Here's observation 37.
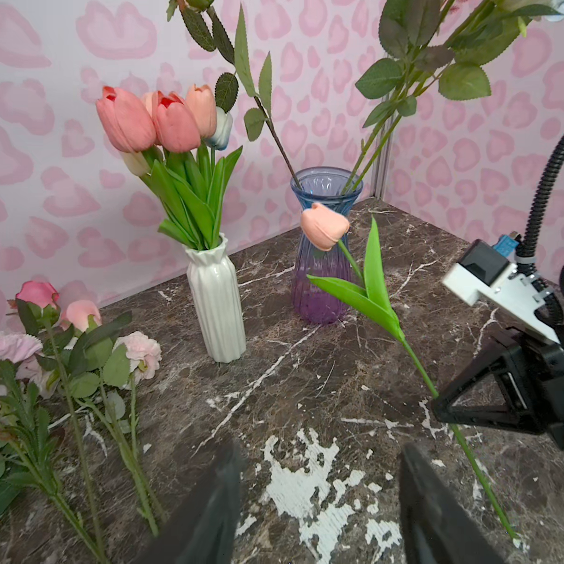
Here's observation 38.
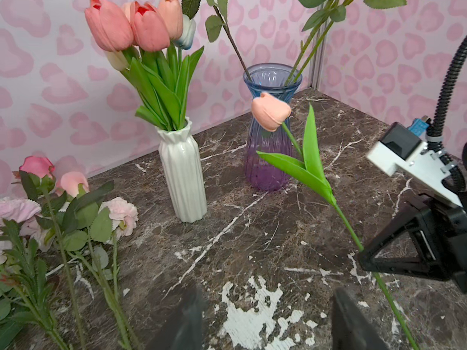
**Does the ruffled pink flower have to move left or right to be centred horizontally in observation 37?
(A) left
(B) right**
B

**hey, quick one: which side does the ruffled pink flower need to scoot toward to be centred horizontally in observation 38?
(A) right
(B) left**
A

